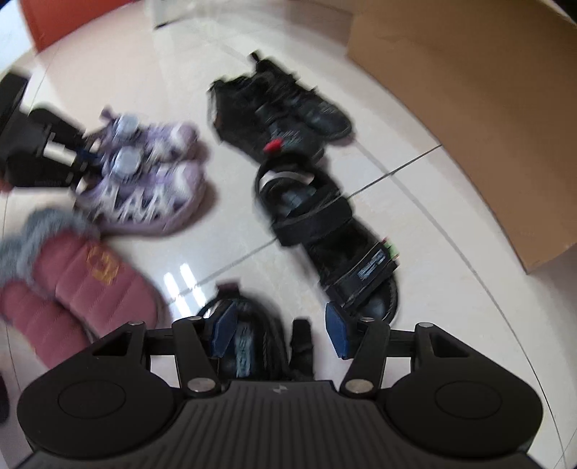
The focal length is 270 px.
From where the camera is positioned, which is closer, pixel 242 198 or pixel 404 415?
pixel 404 415

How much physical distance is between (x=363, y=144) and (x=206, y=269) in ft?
0.903

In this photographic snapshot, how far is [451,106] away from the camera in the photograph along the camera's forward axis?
0.307 m

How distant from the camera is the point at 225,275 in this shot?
0.269 m

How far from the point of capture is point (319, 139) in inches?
12.21

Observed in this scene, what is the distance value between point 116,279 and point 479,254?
43.0cm

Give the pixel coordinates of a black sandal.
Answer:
[249, 342]

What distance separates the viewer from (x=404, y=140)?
0.367 meters

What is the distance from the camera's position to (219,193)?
0.312 metres

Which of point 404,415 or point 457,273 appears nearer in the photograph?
point 404,415

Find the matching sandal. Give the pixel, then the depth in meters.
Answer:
(324, 231), 0.204 meters

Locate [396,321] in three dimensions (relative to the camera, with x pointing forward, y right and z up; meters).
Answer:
(0.252, 0.121, -0.084)

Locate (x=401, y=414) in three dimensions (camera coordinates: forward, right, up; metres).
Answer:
(0.044, 0.026, -0.037)

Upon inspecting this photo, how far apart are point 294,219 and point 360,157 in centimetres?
19.7

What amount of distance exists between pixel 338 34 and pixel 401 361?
752mm

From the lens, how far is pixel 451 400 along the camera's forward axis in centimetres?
4.5

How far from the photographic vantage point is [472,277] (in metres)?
0.272

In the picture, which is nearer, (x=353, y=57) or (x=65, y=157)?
(x=65, y=157)

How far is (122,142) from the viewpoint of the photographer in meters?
0.257
